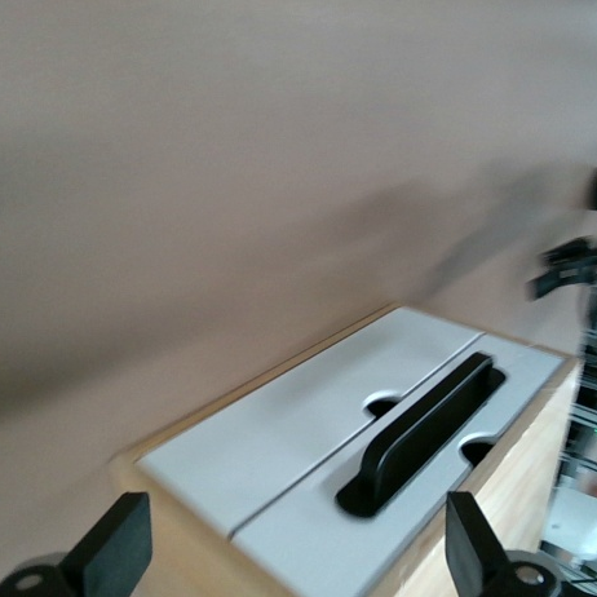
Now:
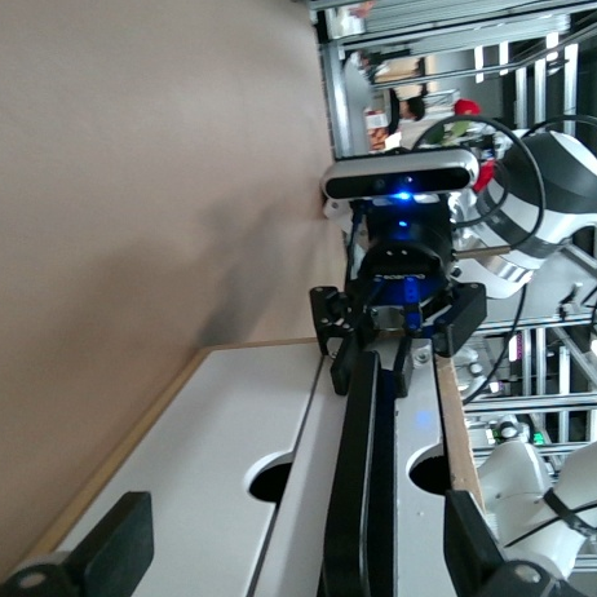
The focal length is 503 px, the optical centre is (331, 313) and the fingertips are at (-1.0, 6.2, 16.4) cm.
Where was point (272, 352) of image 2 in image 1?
[439, 324]
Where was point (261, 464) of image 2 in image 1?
[381, 394]
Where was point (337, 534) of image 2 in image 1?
[377, 443]
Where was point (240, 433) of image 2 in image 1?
[382, 371]
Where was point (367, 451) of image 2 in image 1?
[432, 410]
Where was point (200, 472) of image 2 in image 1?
[344, 384]
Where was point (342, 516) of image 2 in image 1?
[390, 434]
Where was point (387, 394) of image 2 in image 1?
[486, 386]
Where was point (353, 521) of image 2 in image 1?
[388, 440]
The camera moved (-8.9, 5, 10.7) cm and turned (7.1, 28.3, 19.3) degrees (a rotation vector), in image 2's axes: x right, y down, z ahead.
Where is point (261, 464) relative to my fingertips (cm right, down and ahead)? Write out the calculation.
In image 1: (381, 394)
Lens distortion: small
With the camera's turn undone = (381, 394) rotated by (-7.1, -28.3, -19.3) degrees = (163, 488)
Disparity in x = 163 - 261 = -98 px
Pixels from centre = 163 - 331 = -168 px
Depth = (focal length × move right - pixels from centre × move ahead) / disparity = (503 × (-8.9) - (-168) × 10.7) / (-98) = (-4476.7 - (-1797.6)) / (-98) = -2679.1 / (-98) = 27.3 cm
Right of the camera = (x - centre x) × depth / focal length = (261 - 331) × 27.3 / 503 = -3.8 cm
Down from the camera = (y - centre y) × depth / focal length = (464 - 313) × 27.3 / 503 = 8.2 cm
Offset = (right, down, depth) - fingertips = (-3.8, 8.2, 27.3) - (-1.0, 6.2, 16.4) = (-2.8, 2.0, 10.9) cm
Between the fingers? no
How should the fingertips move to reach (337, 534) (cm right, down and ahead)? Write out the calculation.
In image 1: (377, 443)
Lens distortion: small
With the camera's turn undone = (377, 443) rotated by (-7.1, -28.3, -19.3) degrees = (177, 542)
Disparity in x = 177 - 337 = -160 px
Pixels from centre = 177 - 331 = -154 px
Depth = (focal length × move right - pixels from centre × move ahead) / disparity = (503 × (-8.9) - (-154) × 10.7) / (-160) = (-4476.7 - (-1647.8)) / (-160) = -2828.9 / (-160) = 17.7 cm
Right of the camera = (x - centre x) × depth / focal length = (337 - 331) × 17.7 / 503 = 0.2 cm
Down from the camera = (y - centre y) × depth / focal length = (534 - 313) × 17.7 / 503 = 7.8 cm
Offset = (right, down, depth) - fingertips = (0.2, 7.8, 17.7) - (-1.0, 6.2, 16.4) = (1.2, 1.6, 1.3) cm
Between the fingers? maybe
